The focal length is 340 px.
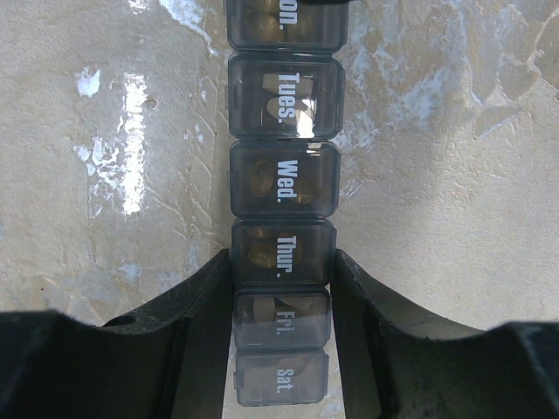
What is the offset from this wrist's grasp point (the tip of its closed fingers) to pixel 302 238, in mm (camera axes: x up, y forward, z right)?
(9, -21, 7)

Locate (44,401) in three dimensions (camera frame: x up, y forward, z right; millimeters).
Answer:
(-19, 34, -25)

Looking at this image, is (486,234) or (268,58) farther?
(486,234)

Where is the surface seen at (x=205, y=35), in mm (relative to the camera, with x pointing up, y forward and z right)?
(67, 127, -30)

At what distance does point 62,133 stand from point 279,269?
98 millimetres

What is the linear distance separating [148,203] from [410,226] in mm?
116

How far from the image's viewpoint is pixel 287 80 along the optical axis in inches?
4.48

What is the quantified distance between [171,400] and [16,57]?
12.9cm

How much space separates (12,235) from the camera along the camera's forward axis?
5.39 inches

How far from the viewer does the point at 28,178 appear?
0.132m

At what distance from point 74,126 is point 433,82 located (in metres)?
0.145

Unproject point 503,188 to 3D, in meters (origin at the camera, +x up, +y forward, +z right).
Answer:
(0.013, 0.161, 0.103)

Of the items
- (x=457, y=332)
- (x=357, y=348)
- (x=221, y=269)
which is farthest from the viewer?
(x=221, y=269)

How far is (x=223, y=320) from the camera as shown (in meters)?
0.111

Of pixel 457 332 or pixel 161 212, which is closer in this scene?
pixel 457 332

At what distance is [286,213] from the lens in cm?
12.5

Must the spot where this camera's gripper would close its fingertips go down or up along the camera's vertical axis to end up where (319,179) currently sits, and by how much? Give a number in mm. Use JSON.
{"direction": "up", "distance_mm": 31}

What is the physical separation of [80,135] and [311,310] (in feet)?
0.369

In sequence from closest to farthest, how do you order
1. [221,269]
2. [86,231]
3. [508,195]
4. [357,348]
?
[357,348]
[221,269]
[86,231]
[508,195]

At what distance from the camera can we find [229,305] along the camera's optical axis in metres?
0.122

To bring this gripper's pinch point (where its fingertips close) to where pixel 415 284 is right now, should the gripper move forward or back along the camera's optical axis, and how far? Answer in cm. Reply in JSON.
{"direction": "forward", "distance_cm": 2.0}

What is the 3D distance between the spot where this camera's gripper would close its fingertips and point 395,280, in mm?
59

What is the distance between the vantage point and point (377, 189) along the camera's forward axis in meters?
0.153

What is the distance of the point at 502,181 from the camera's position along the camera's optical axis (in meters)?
0.160

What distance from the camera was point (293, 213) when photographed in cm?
12.6

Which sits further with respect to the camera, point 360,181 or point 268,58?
point 360,181
